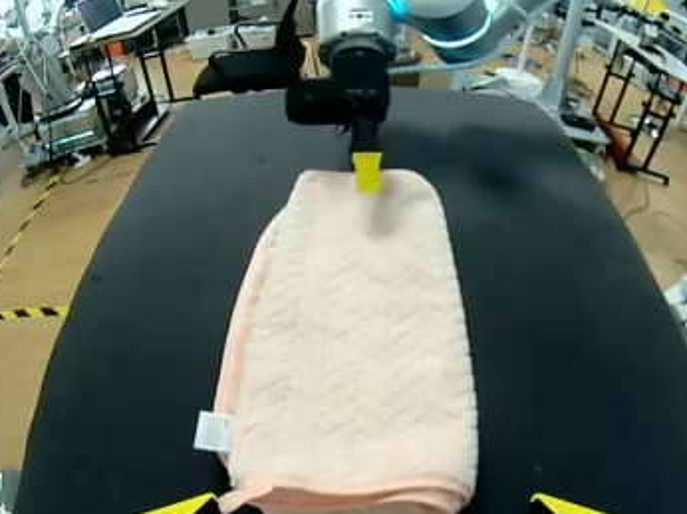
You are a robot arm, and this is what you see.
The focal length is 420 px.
> How far from the camera would you say the spot at pixel (195, 30) is (m)?
Looks like 2.925m.
> What's the range from the camera to the spot at pixel (191, 284) (m)?
The spot at pixel (191, 284) sits about 0.404m away.
> Range to the spot at pixel (106, 278) (m)?
It's roughly 0.417m from the lens.
